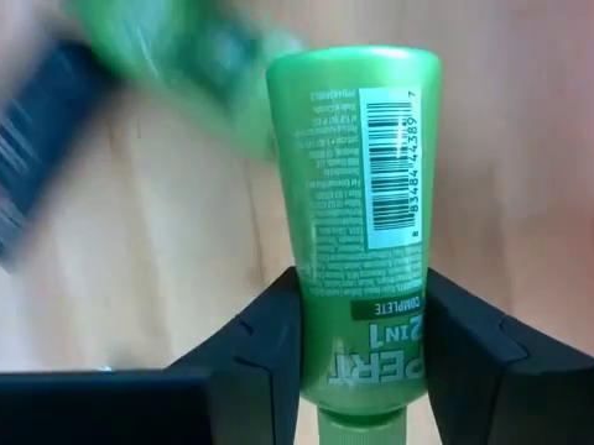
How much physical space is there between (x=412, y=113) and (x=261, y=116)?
0.200 feet

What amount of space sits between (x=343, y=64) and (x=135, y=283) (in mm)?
134

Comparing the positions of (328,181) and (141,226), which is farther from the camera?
(141,226)

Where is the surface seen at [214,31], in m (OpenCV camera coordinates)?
(-0.024, -0.057, 0.121)

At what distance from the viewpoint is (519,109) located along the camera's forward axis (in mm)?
127

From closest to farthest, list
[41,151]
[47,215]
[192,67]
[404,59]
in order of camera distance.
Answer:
[404,59] → [192,67] → [41,151] → [47,215]

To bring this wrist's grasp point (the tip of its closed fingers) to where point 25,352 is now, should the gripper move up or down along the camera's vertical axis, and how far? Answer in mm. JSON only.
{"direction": "down", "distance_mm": 40}

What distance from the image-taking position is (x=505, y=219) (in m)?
0.13

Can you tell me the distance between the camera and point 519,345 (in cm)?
6.2

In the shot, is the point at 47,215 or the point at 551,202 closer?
the point at 551,202

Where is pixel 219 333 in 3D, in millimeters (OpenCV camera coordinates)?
(-13, 19, 71)

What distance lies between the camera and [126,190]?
165mm

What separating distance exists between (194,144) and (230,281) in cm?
5.4

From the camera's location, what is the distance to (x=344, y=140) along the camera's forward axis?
72 millimetres

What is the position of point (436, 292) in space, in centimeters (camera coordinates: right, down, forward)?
(3.0, 1.5, 8.5)

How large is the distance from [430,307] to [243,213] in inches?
3.47

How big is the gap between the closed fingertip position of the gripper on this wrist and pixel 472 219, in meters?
0.05

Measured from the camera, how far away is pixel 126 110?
161 mm

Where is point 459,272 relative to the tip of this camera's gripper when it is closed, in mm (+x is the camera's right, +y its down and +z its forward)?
(38, -1, 29)

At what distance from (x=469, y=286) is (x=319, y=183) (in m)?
0.09

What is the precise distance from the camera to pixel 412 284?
0.259ft

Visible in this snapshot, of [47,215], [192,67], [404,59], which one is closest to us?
[404,59]

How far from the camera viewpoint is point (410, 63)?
71mm

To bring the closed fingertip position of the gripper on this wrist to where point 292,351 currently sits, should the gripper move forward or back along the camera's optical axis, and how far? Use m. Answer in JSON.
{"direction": "back", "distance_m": 0.030}

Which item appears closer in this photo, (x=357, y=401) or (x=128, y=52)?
(x=357, y=401)

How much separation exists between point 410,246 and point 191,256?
106mm

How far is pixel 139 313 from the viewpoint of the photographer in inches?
6.70
